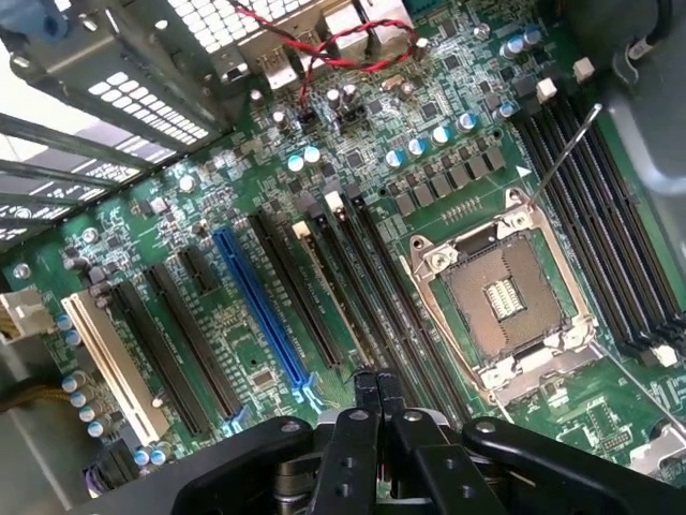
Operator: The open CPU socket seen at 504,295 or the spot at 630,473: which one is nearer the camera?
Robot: That would be the spot at 630,473.
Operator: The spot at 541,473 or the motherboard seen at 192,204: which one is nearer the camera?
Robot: That would be the spot at 541,473.
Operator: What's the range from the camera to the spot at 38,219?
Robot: Around 20.2 cm.
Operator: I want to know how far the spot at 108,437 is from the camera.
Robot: I'd say 22.7 cm.
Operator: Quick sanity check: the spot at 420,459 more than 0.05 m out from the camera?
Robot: Yes
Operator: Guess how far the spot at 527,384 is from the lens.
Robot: The spot at 527,384 sits about 21.4 cm away.
